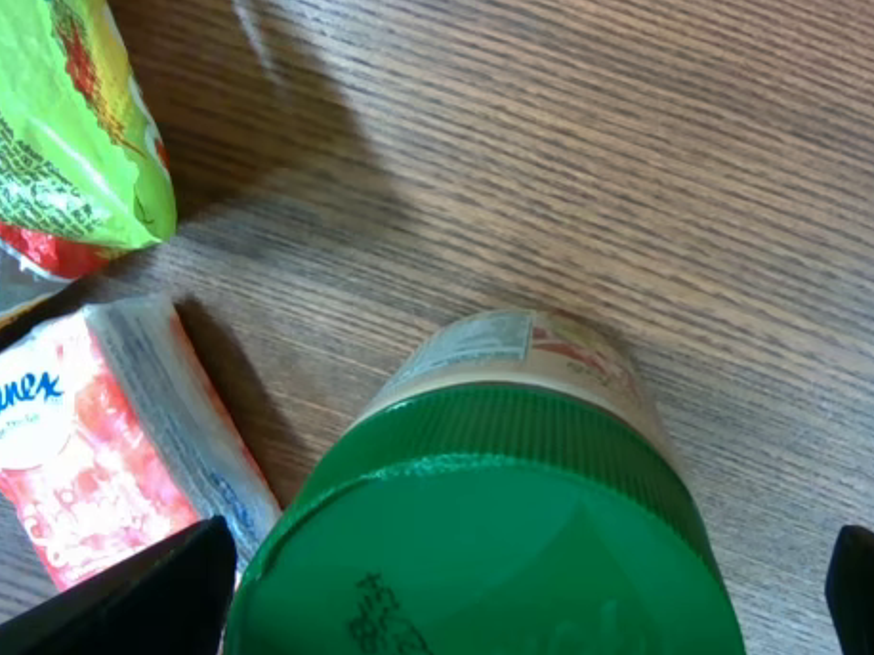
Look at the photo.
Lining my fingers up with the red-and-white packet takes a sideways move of 4 inches left.
